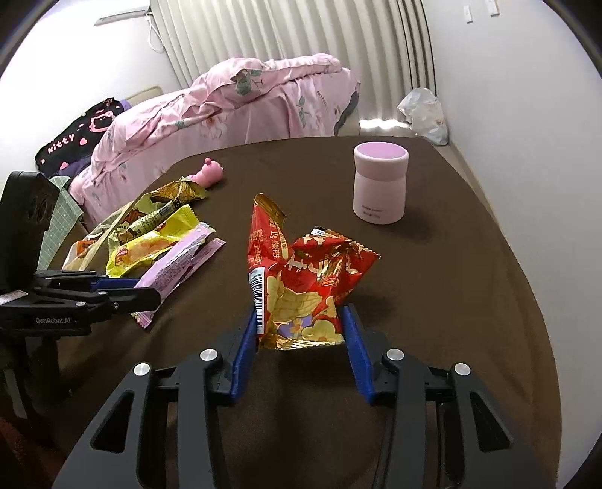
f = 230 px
Q: which is nearer, the pink cup at (380,179) or the crumpled red wrapper at (301,278)
A: The crumpled red wrapper.
Q: Give the depth of the brown-covered table at (432,300) relative to the camera.
A: 143mm.
Q: How far is pixel (175,143) from me, looking through this camera?
A: 564mm.
Q: how far away is pixel (403,88) from the brown-covered table at (432,300)
A: 2206mm.
Q: Estimate the camera's range to pixel (403,88).
A: 1542mm.
